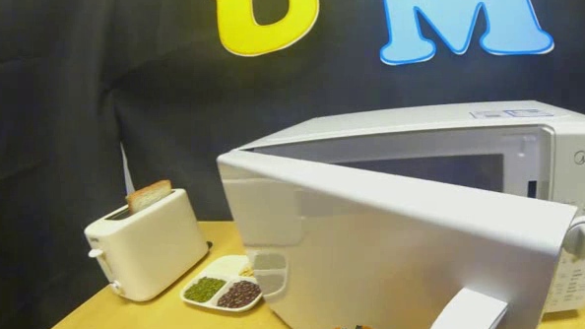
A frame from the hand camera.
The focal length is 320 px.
Tell me the distance between point (449, 328) and point (505, 55). Report lengths in metres. Roughly is fine. Number only.
0.62
Which is further into the scene, point (299, 27) or point (505, 55)?
point (299, 27)
Tell me which of point (125, 253) and point (83, 227) sits nearer to the lens.
point (125, 253)
what depth is point (449, 328) at
Report lengths in metres. Roughly is fine. Number only.
0.09
Say which is nearer to the lens: point (419, 153) or point (225, 46).
point (419, 153)
